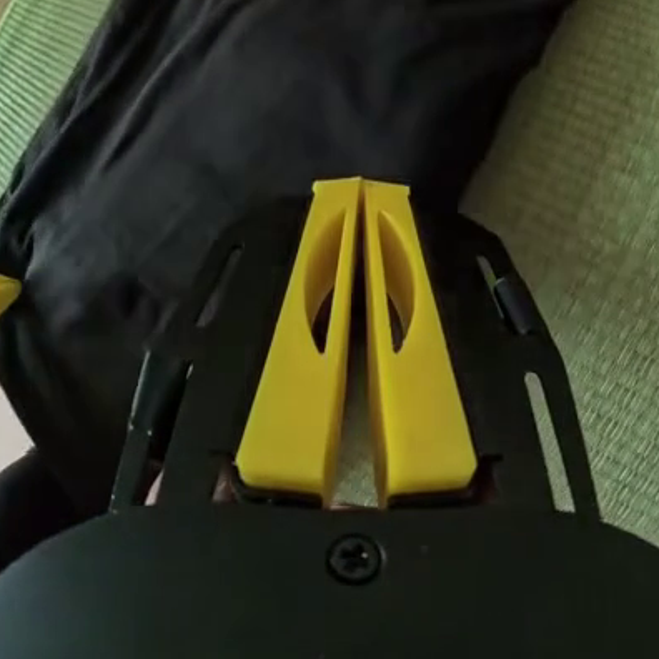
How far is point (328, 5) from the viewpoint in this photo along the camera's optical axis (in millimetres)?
195

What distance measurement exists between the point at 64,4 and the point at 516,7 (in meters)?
0.406

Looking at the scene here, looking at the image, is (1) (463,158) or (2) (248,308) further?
(1) (463,158)

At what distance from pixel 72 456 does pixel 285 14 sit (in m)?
0.307

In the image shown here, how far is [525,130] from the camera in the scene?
0.192m

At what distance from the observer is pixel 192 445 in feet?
0.228

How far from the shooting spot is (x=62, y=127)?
0.906 ft

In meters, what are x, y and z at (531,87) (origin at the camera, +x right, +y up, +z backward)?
(0.097, 0.111, -0.187)

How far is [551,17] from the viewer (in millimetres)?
160

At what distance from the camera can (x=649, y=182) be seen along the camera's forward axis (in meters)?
0.171

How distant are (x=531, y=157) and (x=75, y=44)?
1.232ft

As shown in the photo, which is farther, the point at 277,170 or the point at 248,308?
the point at 277,170

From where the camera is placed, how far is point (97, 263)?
0.886 feet

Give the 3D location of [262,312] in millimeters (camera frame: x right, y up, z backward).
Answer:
(-12, 3, -85)

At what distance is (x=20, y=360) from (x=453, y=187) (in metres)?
0.314

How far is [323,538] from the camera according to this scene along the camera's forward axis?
55 mm

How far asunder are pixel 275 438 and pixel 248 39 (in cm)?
23.1

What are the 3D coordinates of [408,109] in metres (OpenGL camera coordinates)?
(0.034, 0.093, -0.181)

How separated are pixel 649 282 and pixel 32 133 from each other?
45.6 centimetres

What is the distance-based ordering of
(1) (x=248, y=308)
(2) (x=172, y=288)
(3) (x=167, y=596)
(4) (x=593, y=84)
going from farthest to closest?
(2) (x=172, y=288) → (4) (x=593, y=84) → (1) (x=248, y=308) → (3) (x=167, y=596)

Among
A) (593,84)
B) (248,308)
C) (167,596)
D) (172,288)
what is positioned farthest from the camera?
(172,288)

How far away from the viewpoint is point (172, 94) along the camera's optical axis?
0.245 meters

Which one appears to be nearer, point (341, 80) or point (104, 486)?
point (341, 80)
